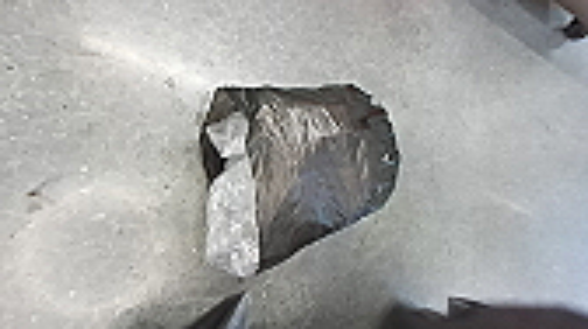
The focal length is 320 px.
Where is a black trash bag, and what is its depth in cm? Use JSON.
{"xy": [302, 155], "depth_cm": 46.0}
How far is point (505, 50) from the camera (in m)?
1.144
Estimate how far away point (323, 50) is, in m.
0.784
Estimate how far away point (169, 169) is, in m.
0.602
